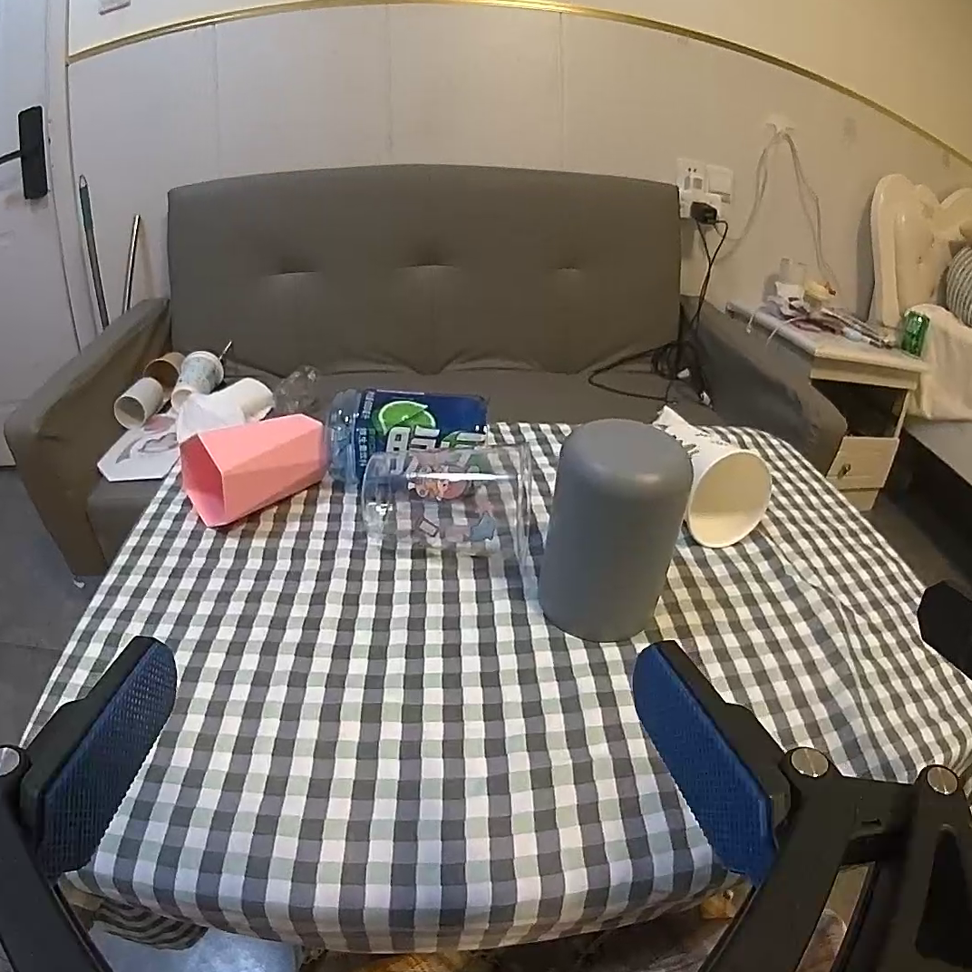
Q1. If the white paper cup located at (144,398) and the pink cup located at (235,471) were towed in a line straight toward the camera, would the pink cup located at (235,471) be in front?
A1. Yes.

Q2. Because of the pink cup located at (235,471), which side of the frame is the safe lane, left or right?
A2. Right.

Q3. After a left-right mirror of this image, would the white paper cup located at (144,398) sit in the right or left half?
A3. Right.

